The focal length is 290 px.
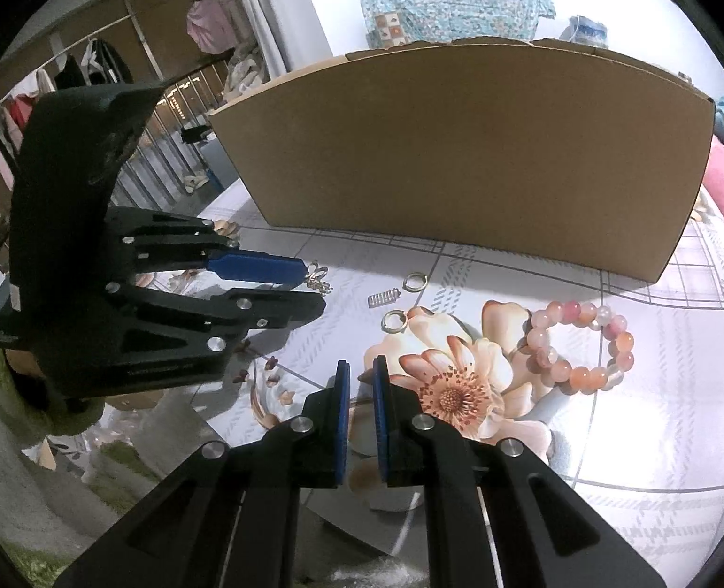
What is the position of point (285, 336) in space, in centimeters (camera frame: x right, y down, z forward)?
(-4.4, 2.4, 16.0)

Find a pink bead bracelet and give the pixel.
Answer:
(535, 338)

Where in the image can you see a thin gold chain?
(318,279)

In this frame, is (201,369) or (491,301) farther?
(491,301)

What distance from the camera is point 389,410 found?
0.273 feet

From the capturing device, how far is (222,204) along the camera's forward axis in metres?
0.319

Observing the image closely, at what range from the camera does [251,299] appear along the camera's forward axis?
12.8cm

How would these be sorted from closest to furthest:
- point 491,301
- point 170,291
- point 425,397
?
1. point 425,397
2. point 491,301
3. point 170,291

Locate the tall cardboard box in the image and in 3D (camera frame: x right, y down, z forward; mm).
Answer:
[456,152], at (43, -65, 116)

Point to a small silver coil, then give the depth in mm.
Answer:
[383, 297], 158 mm

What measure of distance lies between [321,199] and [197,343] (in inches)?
5.00

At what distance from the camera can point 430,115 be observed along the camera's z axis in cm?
10.6

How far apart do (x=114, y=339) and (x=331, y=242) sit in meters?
0.154

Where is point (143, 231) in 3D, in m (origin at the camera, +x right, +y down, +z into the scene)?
(-0.123, -0.036, 0.127)

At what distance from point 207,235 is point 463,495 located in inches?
6.68

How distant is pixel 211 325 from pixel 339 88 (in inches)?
4.75

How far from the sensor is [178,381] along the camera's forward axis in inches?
3.38

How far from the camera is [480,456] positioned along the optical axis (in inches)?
2.52

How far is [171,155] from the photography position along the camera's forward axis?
1.886 m

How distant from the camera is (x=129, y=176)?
1.653 m

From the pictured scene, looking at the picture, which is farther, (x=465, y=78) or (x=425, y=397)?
(x=425, y=397)
